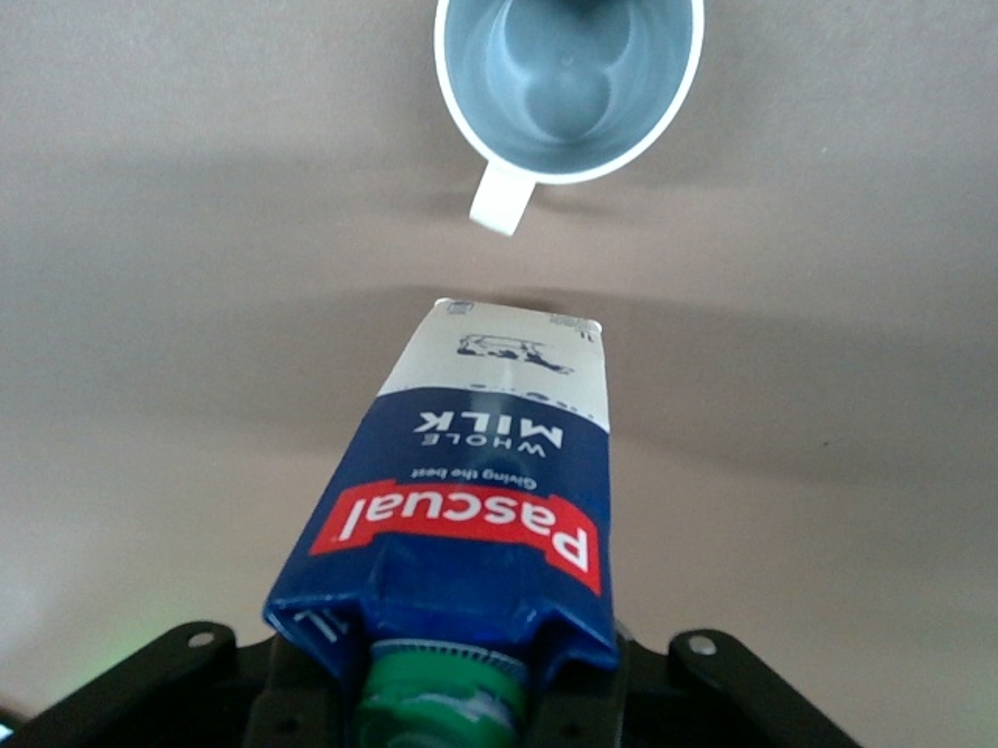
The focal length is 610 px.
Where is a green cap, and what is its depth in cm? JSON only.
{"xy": [434, 694], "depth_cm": 9.3}
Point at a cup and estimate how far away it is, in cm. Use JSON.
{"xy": [559, 89], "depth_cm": 27.0}
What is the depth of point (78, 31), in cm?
28.4
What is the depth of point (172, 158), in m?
0.30
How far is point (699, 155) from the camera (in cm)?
27.7
